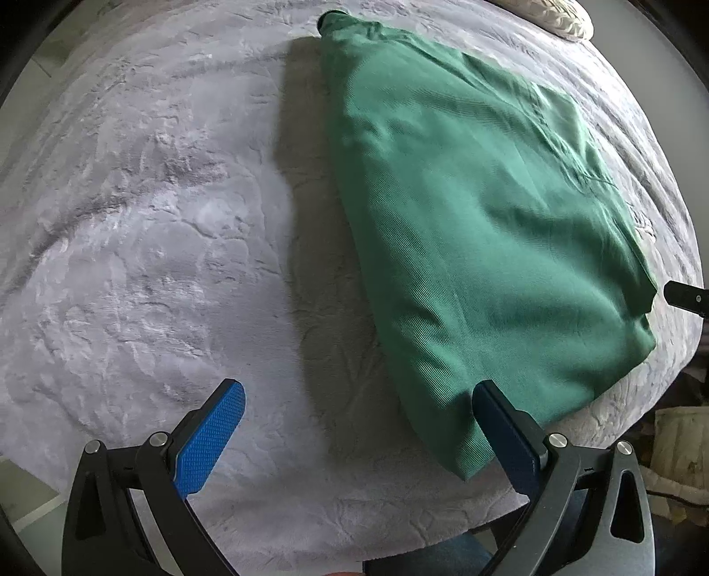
Q1. what is distance between point (368, 388) and point (377, 108)
I need it in centimetres.
A1. 18

Q2. What is the true 3D distance from point (469, 319) to point (385, 194), in centimetres?
A2. 8

Q3. Please report the distance between the lens and point (424, 357). I need it in centimetres.
A3. 12

Q4. Guess how far point (385, 194) is from the lens. I need it in centimetres.
A4. 13

Q5. Length of the straight line joining point (424, 357) and point (462, 360), in centimetres?
A5. 2

Q6. Depth of point (377, 108) from the viewer, in centimetres?
A6. 14

